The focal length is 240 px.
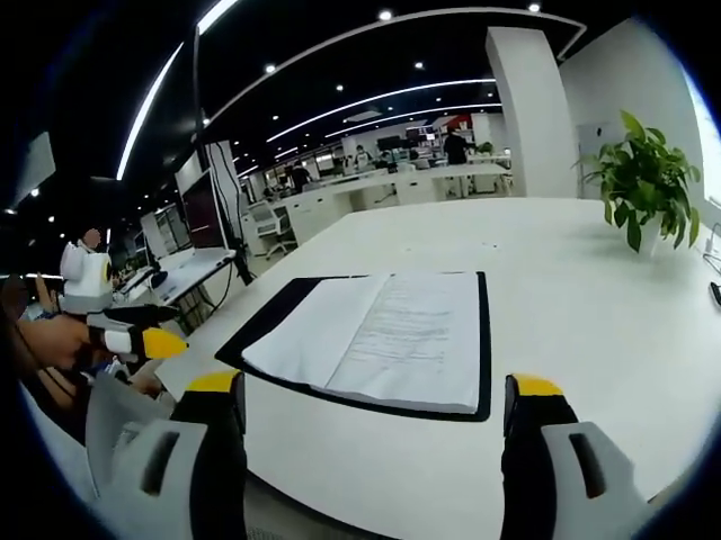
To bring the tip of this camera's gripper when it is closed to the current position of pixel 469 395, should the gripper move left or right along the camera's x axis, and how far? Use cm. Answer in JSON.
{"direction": "right", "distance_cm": 10.3}

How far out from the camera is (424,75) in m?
3.470

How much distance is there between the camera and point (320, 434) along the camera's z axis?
0.226 meters

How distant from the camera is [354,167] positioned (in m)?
5.696

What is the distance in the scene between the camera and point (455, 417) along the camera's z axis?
0.209 m

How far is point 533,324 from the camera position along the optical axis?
288 millimetres

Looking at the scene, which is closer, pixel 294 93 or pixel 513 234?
pixel 513 234

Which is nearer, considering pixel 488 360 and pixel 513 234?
pixel 488 360

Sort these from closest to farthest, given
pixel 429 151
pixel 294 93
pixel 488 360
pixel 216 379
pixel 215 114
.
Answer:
pixel 216 379
pixel 488 360
pixel 215 114
pixel 294 93
pixel 429 151

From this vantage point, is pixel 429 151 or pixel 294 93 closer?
pixel 294 93

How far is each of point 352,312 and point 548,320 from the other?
13.12 inches

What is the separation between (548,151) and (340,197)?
2572mm

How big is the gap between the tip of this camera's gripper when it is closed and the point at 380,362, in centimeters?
18.0

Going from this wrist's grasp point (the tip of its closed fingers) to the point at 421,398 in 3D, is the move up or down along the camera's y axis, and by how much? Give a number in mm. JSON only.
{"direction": "down", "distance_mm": 72}

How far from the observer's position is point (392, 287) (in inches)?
18.17

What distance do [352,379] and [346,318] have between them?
0.141 metres

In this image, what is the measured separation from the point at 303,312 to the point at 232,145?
573.9 cm

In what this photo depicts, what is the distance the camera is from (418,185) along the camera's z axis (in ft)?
7.516

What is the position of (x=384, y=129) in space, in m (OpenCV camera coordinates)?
(0.410, -4.051, 5.683)

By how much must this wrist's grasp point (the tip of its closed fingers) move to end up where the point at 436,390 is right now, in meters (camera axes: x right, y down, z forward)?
(0.070, 0.065, 0.109)

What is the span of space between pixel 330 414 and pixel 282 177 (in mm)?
6057

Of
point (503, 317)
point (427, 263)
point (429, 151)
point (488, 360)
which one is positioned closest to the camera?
point (488, 360)

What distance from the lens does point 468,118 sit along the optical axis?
5.110m

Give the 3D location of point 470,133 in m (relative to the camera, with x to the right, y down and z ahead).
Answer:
(2.777, -3.962, 5.298)

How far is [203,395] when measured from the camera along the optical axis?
6.9 centimetres

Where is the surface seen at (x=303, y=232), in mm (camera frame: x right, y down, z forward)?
(-848, -565, 2935)

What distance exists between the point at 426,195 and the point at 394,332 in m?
2.227
